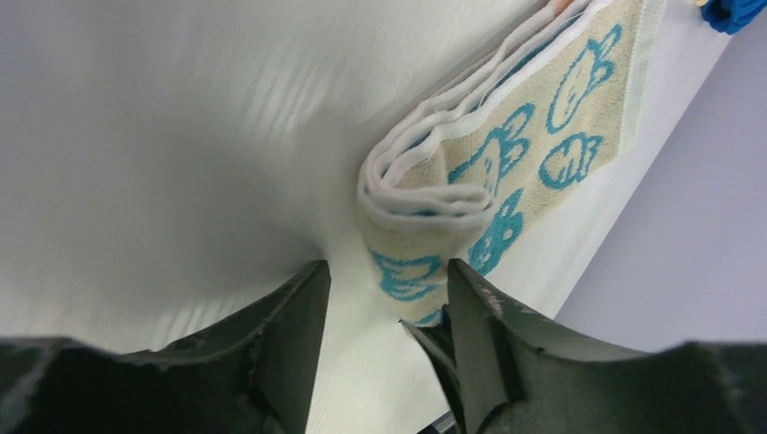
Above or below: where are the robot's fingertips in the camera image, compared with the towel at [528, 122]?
below

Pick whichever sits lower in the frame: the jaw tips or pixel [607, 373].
pixel [607, 373]

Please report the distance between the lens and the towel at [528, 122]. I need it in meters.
roughly 0.185 meters

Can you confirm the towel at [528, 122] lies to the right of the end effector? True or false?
true

